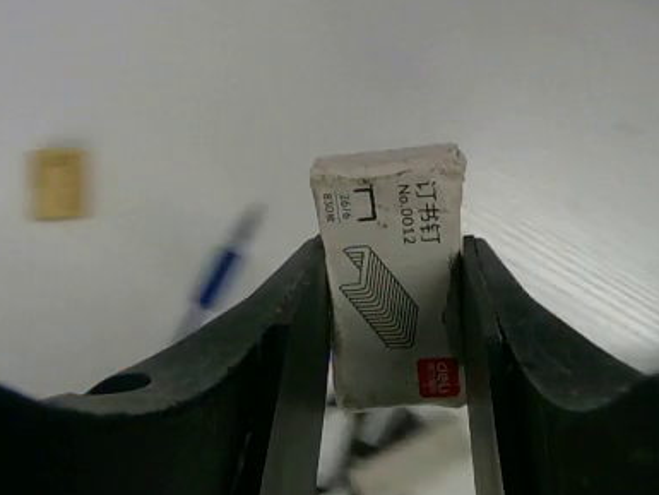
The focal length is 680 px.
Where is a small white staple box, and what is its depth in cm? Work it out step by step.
Pixel: (387, 204)
Opposite edges: (387, 151), (396, 405)
Size in the image = sqrt((396 - 387)^2 + (405 - 151)^2) = 254 px
Real size: about 5.3 cm
Distance from the camera = focal length * real size / size in the image = 680 * 5.3 / 254 = 14.2 cm
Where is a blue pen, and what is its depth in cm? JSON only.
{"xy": [223, 271], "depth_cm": 30.8}
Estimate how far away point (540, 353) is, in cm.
8.4
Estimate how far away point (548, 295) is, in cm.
32.3
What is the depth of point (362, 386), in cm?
13.7
